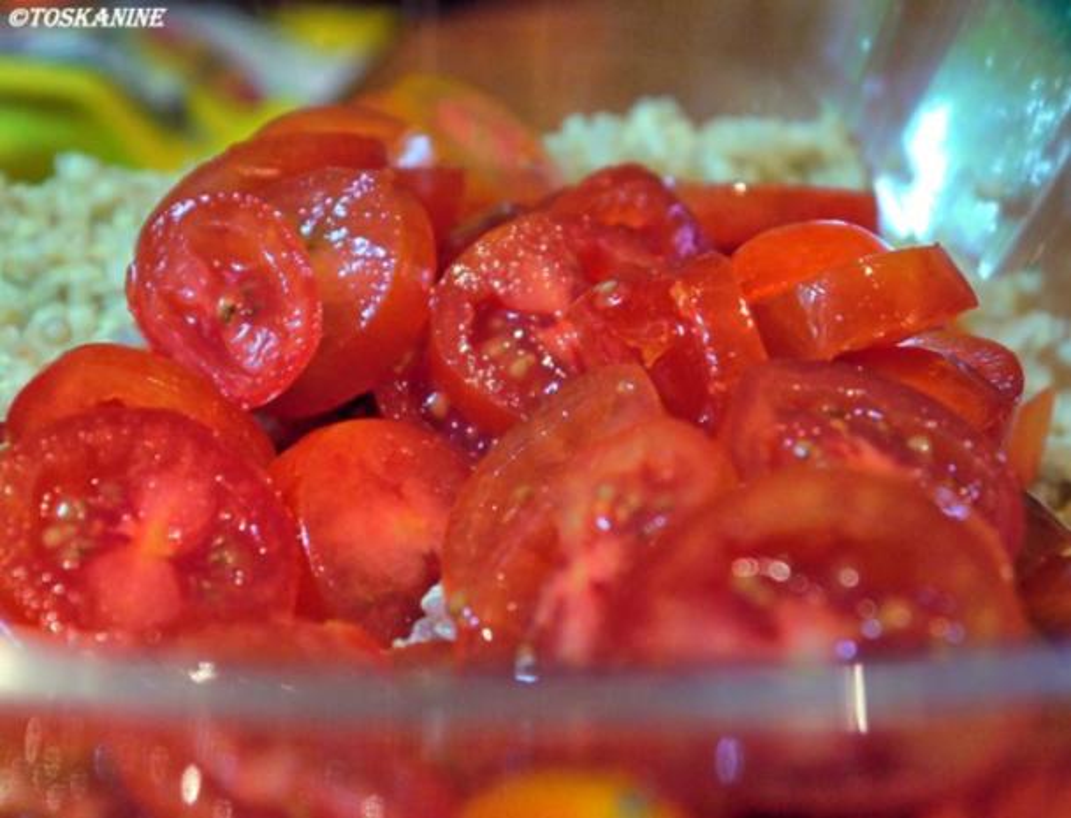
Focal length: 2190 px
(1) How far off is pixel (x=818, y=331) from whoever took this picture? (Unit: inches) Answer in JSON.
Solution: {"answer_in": 9.4}
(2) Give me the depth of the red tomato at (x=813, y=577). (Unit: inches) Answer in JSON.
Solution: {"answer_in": 6.9}
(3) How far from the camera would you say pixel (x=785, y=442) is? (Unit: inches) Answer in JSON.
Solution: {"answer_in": 8.0}
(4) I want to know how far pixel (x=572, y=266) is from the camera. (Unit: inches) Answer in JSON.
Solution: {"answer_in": 10.0}
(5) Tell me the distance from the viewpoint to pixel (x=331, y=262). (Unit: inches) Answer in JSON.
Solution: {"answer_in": 9.9}
